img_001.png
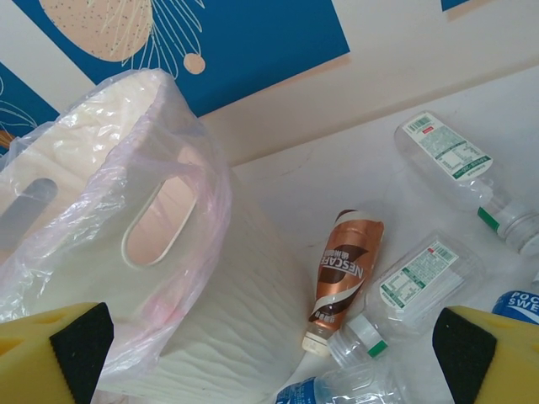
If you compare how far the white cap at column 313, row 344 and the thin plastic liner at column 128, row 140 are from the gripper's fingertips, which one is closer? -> the thin plastic liner
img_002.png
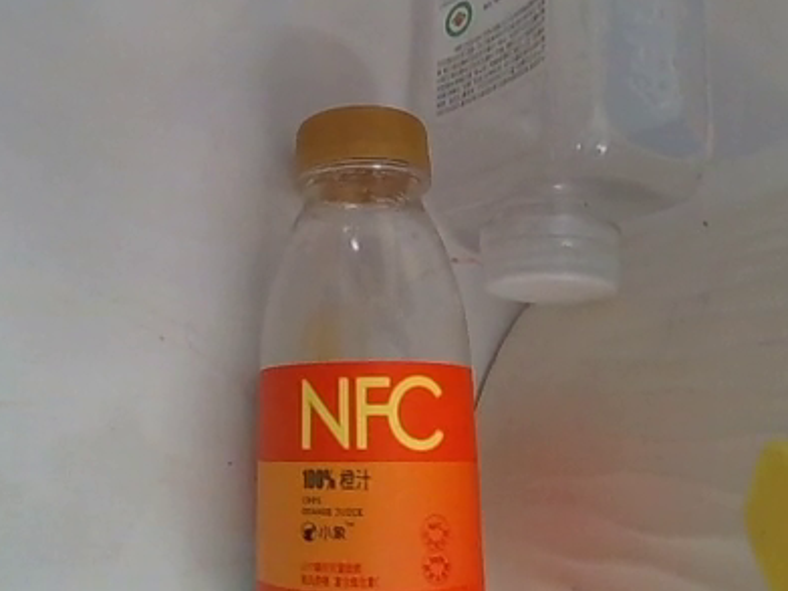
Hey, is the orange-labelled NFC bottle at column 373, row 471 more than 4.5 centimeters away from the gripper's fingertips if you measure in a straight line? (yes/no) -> yes
